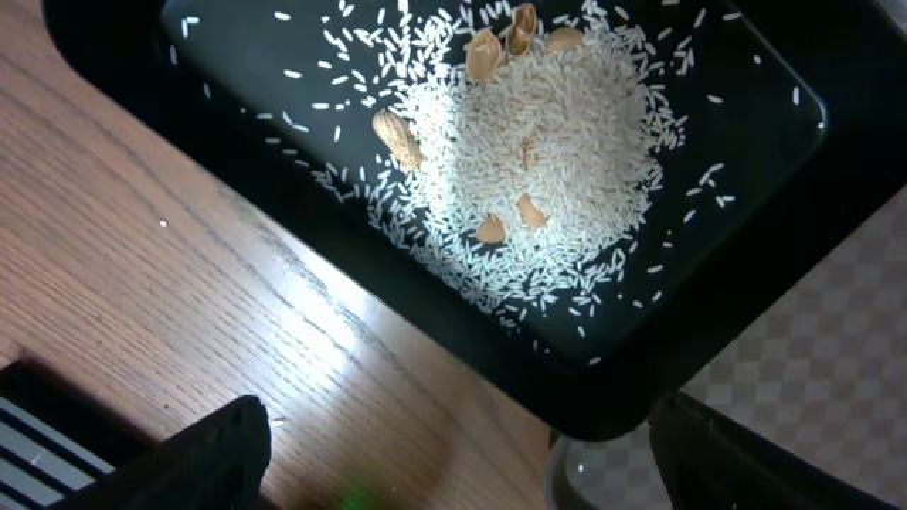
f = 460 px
I need to line up with the black tray at column 765, row 213. How far sideways, in m? Answer in a sentence. -> The off-center distance of the black tray at column 765, row 213 from the gripper centerline is 0.139 m right.
From the fingertips, how far forward (along the gripper axis) is the black tray at column 765, row 213, in m? Answer in a sentence. -> The approach-axis offset between the TCP and the black tray at column 765, row 213 is 0.121 m.
